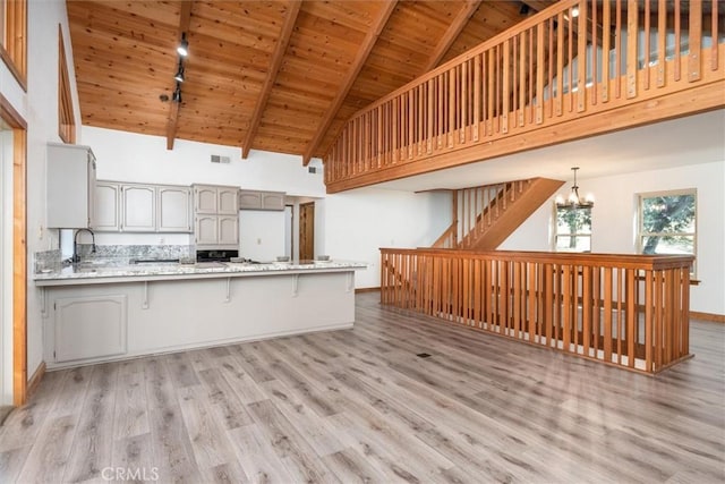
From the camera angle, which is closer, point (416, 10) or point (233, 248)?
point (416, 10)

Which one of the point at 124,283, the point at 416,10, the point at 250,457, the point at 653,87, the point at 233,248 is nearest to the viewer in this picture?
the point at 250,457

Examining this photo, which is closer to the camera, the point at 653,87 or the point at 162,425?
the point at 162,425

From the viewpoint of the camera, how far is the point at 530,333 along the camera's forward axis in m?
4.55

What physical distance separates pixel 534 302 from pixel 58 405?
15.7 ft

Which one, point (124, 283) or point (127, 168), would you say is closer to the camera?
point (124, 283)

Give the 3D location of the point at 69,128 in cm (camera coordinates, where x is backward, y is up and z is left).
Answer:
(-497, 154, 399)

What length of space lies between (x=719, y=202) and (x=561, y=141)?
13.1ft

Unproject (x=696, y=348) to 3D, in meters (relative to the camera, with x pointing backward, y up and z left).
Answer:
(-4.34, -1.27, -3.97)

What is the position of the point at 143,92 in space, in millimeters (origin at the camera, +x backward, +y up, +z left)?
(-5762, 2361, 3461)

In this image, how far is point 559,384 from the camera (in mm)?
3232

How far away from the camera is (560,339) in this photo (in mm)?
4352

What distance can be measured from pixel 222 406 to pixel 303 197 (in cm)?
624

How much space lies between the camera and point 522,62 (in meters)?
3.90

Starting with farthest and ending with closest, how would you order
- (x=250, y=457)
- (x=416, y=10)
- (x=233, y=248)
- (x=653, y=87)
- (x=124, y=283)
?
(x=233, y=248), (x=416, y=10), (x=124, y=283), (x=653, y=87), (x=250, y=457)

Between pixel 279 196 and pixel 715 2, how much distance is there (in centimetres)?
657

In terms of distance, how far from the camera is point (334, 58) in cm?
598

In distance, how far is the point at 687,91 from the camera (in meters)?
2.93

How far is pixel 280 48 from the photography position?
5242 mm

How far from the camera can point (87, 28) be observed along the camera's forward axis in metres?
4.72

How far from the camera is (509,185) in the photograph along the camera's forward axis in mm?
7027

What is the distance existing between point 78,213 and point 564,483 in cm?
457

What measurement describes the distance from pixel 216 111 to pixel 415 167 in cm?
364
